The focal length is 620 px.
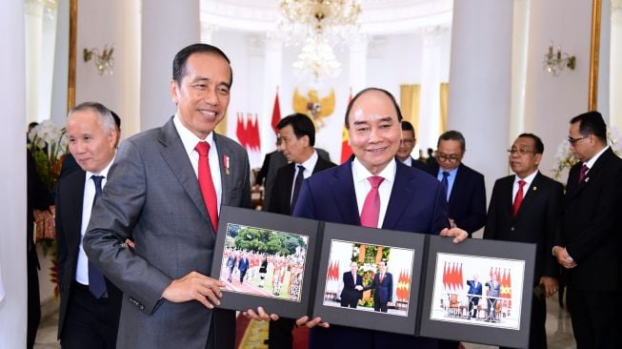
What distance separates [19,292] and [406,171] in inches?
59.8

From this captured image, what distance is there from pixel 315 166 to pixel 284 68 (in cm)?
1474

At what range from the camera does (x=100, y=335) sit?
274 centimetres

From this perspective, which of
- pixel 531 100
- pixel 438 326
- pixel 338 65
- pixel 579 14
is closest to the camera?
pixel 438 326

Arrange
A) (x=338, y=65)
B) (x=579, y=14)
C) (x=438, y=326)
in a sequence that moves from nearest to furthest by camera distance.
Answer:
(x=438, y=326) → (x=579, y=14) → (x=338, y=65)

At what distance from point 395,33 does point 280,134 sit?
14.0 m

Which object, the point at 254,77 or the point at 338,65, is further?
the point at 254,77

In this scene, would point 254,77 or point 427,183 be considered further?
point 254,77

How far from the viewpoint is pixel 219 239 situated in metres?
1.95

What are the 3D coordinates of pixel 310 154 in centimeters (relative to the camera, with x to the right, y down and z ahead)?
(-1, -14, 458)

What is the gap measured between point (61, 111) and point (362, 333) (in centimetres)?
527

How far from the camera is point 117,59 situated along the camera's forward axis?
8211 millimetres

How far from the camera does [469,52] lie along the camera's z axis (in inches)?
237

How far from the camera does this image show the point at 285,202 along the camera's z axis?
4.57 m

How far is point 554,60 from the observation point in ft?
24.4

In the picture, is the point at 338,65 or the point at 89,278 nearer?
the point at 89,278

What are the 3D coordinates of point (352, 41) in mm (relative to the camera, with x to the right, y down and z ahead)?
(1127, -3572, 16766)

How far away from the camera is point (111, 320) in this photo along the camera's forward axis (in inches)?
105

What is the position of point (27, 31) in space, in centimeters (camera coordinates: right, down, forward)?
(-261, -131, 573)

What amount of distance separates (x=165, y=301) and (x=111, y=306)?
0.83 m

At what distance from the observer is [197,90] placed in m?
1.98

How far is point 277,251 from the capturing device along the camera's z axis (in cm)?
200

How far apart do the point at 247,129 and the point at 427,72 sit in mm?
5253
